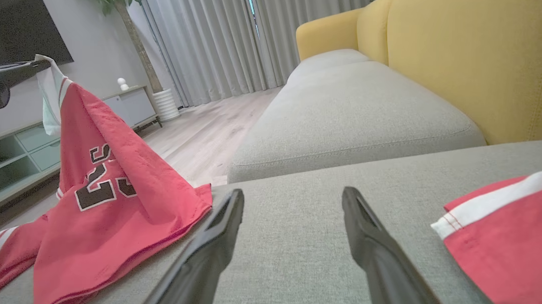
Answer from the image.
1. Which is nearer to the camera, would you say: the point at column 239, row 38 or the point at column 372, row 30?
The point at column 372, row 30
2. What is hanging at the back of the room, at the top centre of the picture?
It is a grey curtain.
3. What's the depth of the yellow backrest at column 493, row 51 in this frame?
~438mm
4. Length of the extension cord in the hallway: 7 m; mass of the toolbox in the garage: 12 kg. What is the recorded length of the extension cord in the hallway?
The recorded length of the extension cord is 7 m.
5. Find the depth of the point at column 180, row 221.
~292mm
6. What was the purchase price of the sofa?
The photo cannot show its price.
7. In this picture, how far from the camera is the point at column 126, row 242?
~283mm
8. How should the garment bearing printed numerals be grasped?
Gently, by a fold of cloth.
